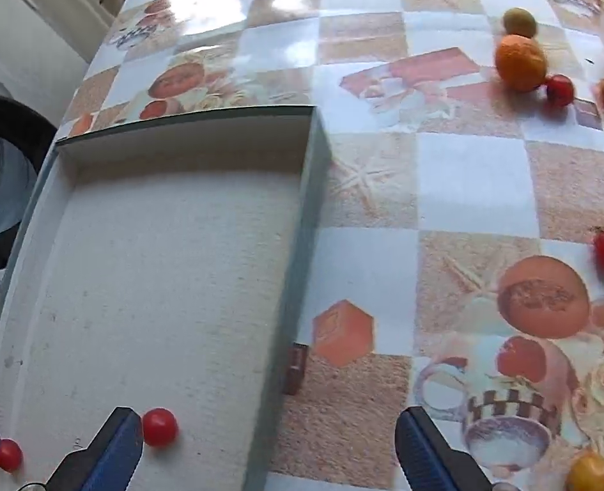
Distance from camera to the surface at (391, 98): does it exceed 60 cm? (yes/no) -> No
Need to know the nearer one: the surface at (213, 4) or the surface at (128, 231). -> surface at (128, 231)
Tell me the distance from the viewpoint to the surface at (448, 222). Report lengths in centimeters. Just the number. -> 19.4
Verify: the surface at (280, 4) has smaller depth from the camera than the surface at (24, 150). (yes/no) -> Yes
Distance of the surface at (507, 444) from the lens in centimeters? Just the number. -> 14.5
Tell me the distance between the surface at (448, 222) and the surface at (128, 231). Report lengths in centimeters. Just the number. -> 19.5
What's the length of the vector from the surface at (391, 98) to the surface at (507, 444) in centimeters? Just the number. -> 20.4
